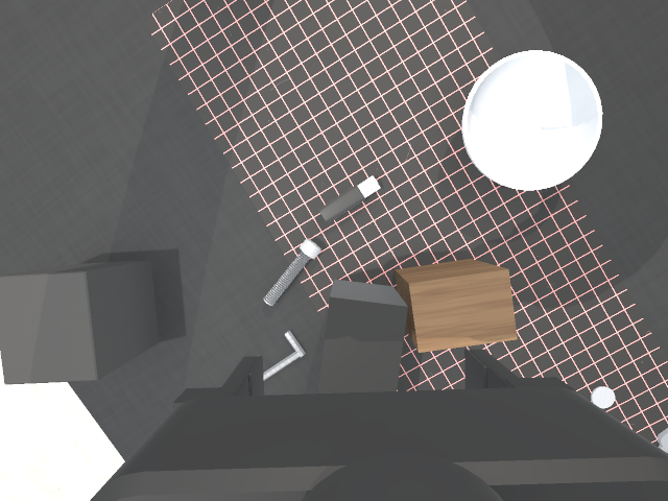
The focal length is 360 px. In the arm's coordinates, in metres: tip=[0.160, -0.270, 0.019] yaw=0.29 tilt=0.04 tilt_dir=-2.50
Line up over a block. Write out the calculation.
Block: pixel (362, 338)
Spot straight below the gripper: (359, 330)
Gap right in the image ≈ 0.001 m
Gap up in the image ≈ -0.006 m
Image right, in the arm's axes = (cos(yaw), sin(yaw)) = (cos(0.29), sin(0.29)) = (0.958, 0.286)
Image up, in the arm's axes = (-sin(yaw), cos(yaw)) = (-0.286, 0.958)
Move = gap right × image right + gap up × image up = 0.001 × (0.958, 0.286) + (-0.006) × (-0.286, 0.958) = (0.003, -0.005) m
New position = tip + move = (0.160, -0.270) + (0.003, -0.005) = (0.163, -0.275) m
Length of the move = √(0.003² + (-0.005)²) = 0.006 m
Lined up before the move (within 0.02 m)? 0.006 < 0.02, so yes
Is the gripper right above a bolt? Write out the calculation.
Bolt: pixel (292, 270)
Spot straight below the gripper: (359, 330)
Gap right in the image ≈ -0.051 m
Gap up in the image ≈ 0.031 m
Image right, in the arm's axes = (cos(yaw), sin(yaw)) = (cos(0.29), sin(0.29)) = (0.958, 0.286)
Image up, in the arm's axes = (-sin(yaw), cos(yaw)) = (-0.286, 0.958)
Move = gap right × image right + gap up × image up = -0.051 × (0.958, 0.286) + 0.031 × (-0.286, 0.958) = (-0.058, 0.015) m
New position = tip + move = (0.160, -0.270) + (-0.058, 0.015) = (0.102, -0.255) m
Length of the move = √((-0.058)² + 0.015²) = 0.060 m
Lined up (within 0.02 m)? 0.060 ≥ 0.02, so no
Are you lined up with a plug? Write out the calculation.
Plug: pixel (349, 199)
Spot straight below the gripper: (359, 330)
Gap right in the image ≈ -0.004 m
Gap up in the image ≈ 0.086 m
Image right, in the arm's axes = (cos(yaw), sin(yaw)) = (cos(0.29), sin(0.29)) = (0.958, 0.286)
Image up, in the arm's axes = (-sin(yaw), cos(yaw)) = (-0.286, 0.958)
Move = gap right × image right + gap up × image up = -0.004 × (0.958, 0.286) + 0.086 × (-0.286, 0.958) = (-0.028, 0.081) m
New position = tip + move = (0.160, -0.270) + (-0.028, 0.081) = (0.132, -0.189) m
Length of the move = √((-0.028)² + 0.081²) = 0.086 m
Lined up (within 0.02 m)? 0.086 ≥ 0.02, so no
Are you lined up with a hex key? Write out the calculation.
Hex key: pixel (287, 359)
Spot straight below the gripper: (359, 330)
Gap right in the image ≈ -0.059 m
Gap up in the image ≈ -0.045 m
Image right, in the arm's axes = (cos(yaw), sin(yaw)) = (cos(0.29), sin(0.29)) = (0.958, 0.286)
Image up, in the arm's axes = (-sin(yaw), cos(yaw)) = (-0.286, 0.958)
Move = gap right × image right + gap up × image up = -0.059 × (0.958, 0.286) + (-0.045) × (-0.286, 0.958) = (-0.044, -0.060) m
New position = tip + move = (0.160, -0.270) + (-0.044, -0.060) = (0.116, -0.330) m
Length of the move = √((-0.044)² + (-0.060)²) = 0.074 m
Lined up (within 0.02 m)? 0.074 ≥ 0.02, so no
